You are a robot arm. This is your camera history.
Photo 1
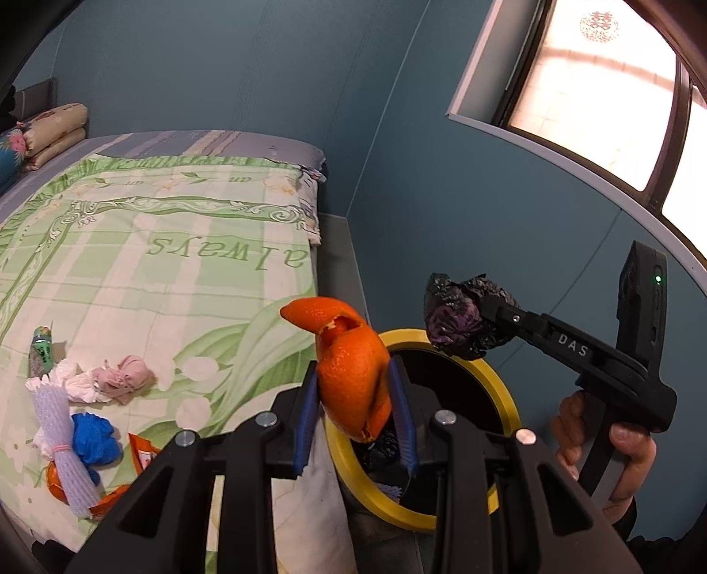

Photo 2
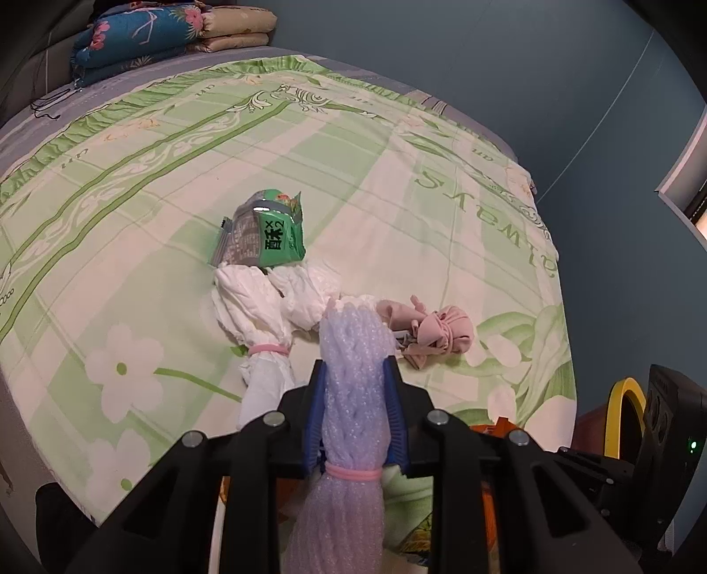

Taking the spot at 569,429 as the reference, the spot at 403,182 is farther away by 0.153 m.
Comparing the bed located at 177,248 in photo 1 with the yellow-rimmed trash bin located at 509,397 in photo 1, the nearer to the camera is the yellow-rimmed trash bin.
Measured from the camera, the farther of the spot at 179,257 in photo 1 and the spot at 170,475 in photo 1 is the spot at 179,257 in photo 1.
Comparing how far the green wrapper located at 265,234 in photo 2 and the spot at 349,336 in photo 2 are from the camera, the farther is the green wrapper located at 265,234 in photo 2.
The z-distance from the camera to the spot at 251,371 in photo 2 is 0.145 m.
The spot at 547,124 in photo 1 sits 0.502 m from the camera.
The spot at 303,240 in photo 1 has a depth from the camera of 0.577 m.
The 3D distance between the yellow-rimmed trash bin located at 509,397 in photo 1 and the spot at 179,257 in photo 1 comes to 0.605 m.
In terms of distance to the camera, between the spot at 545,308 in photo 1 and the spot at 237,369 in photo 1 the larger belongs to the spot at 545,308 in photo 1.
